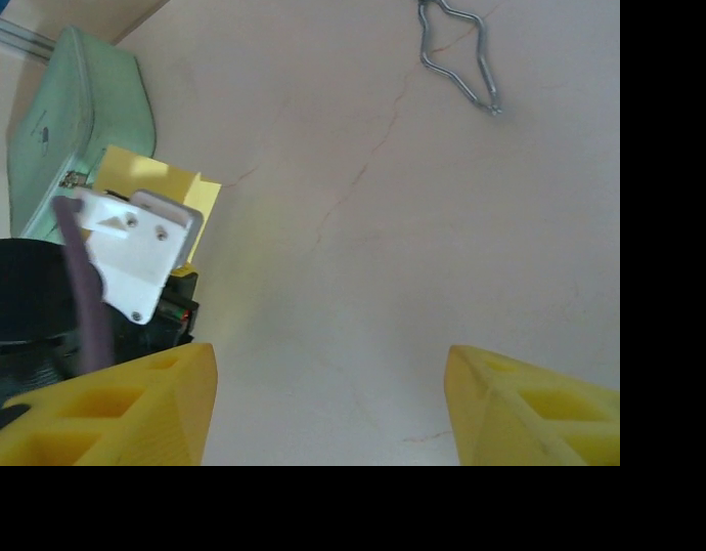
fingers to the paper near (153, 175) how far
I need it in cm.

about 20.9cm

